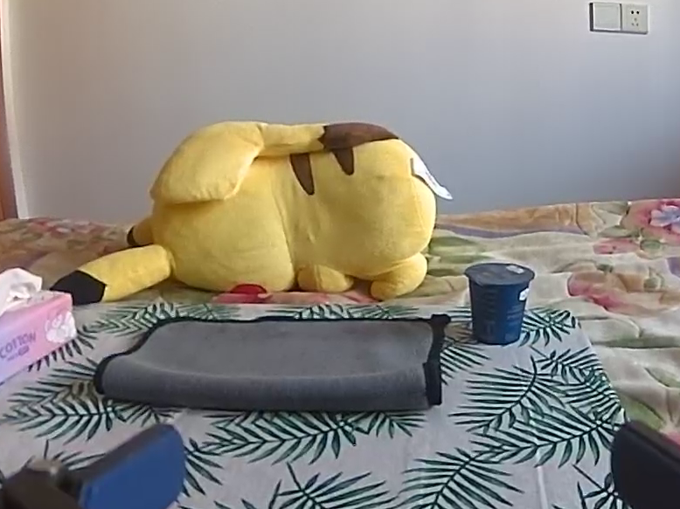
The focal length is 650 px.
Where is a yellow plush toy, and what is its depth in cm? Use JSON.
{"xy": [268, 205], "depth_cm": 82.0}
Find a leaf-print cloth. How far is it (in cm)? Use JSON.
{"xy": [482, 497], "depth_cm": 39.9}
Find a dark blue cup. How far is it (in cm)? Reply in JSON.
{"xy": [496, 284], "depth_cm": 61.0}
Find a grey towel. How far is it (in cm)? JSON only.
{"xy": [351, 379], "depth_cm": 50.7}
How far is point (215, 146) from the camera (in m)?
0.81
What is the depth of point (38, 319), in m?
0.58
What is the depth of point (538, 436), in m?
0.47
